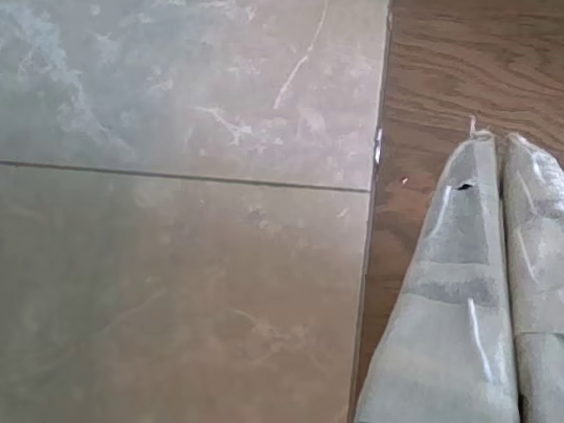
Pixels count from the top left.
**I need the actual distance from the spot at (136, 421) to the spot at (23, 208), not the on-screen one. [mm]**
235 millimetres.

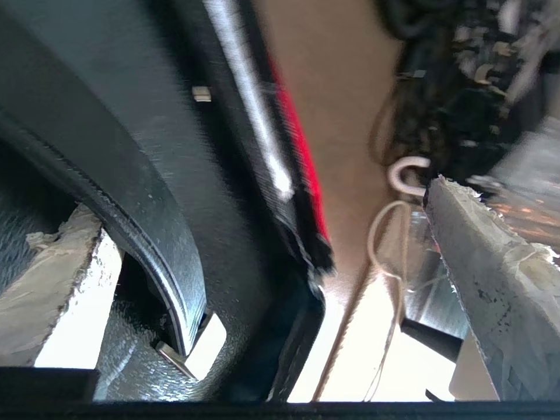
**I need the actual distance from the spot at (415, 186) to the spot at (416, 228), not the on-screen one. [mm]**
105 millimetres.

